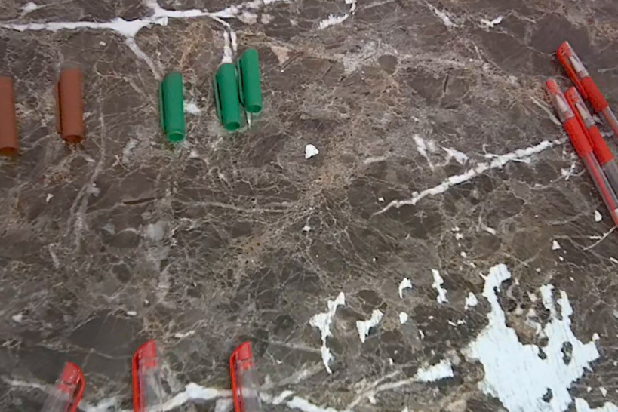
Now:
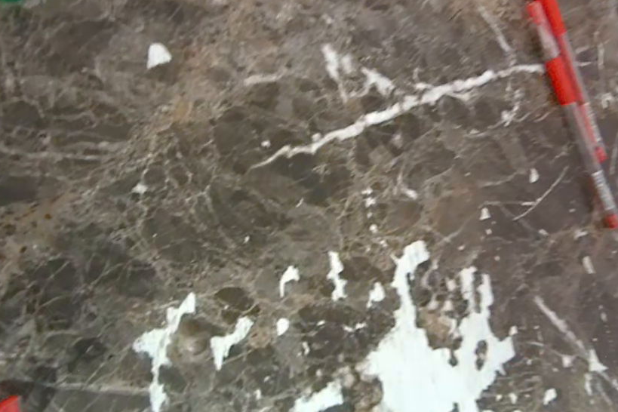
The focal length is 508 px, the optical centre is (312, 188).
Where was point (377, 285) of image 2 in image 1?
[471, 294]
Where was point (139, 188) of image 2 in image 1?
[306, 227]
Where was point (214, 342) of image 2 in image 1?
[359, 324]
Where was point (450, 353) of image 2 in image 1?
[538, 349]
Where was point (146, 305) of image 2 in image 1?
[315, 298]
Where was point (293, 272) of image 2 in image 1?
[407, 281]
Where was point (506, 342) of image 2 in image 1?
[590, 345]
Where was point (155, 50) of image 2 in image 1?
[309, 148]
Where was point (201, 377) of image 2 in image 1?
[352, 346]
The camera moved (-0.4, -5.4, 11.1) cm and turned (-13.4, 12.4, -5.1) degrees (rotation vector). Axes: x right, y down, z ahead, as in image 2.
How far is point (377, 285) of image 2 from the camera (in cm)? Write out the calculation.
Match in image 1: (471, 294)
Lens distortion: small, but non-square pixels can throw off triangulation
Depth ≈ 24.2 cm
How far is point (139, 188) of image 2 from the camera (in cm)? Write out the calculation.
Match in image 1: (306, 227)
Lens distortion: small
Corrected for the turn = (306, 227) rotated by (13.4, -12.4, 5.1) degrees = (195, 101)
Disparity in y = 101 − 188 = -87 px
Pixels from centre = 101 − 188 = -87 px
Depth = (focal length × move down − pixels from centre × move ahead) / disparity = (508 × (-5.4) − (-87) × 11.1) / (-87) = (-2743.2 − (-965.7)) / (-87) = -1777.5 / (-87) = 20.4 cm
